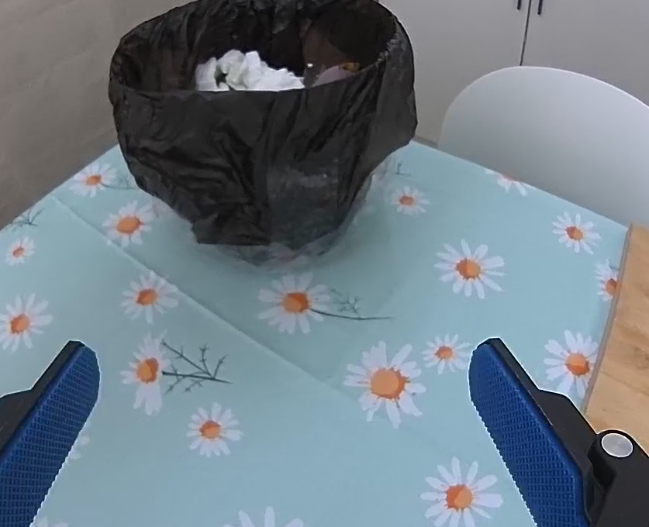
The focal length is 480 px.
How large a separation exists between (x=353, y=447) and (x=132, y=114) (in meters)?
0.28

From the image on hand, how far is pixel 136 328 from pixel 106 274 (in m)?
0.08

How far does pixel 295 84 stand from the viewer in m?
0.40

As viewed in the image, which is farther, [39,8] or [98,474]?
[39,8]

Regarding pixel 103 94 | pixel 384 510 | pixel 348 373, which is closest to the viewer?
pixel 384 510

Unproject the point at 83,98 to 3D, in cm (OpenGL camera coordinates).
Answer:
(-40.3, 27.2, -69.3)

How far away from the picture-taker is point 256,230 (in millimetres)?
333

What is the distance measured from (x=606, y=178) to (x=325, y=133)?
0.41 meters

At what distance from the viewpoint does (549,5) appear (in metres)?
1.10

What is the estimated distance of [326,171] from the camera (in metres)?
0.31

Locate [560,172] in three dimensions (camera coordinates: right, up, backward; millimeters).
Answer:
(306, 109, -554)

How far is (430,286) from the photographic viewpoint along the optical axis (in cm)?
40.7

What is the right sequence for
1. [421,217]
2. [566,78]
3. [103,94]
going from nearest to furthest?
[421,217] < [566,78] < [103,94]

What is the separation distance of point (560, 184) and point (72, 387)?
60.1cm

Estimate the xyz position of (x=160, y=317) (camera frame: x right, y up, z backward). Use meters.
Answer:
(-0.140, -0.048, -0.391)

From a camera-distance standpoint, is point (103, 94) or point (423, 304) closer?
point (423, 304)

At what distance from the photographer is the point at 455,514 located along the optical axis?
0.28m

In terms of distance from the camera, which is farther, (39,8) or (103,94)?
(103,94)

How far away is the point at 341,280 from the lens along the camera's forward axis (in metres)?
0.41

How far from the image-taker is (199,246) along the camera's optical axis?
444 mm

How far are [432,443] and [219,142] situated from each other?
24.9 centimetres

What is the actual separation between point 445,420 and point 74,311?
32.8 cm

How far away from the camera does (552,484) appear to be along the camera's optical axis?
7.5cm
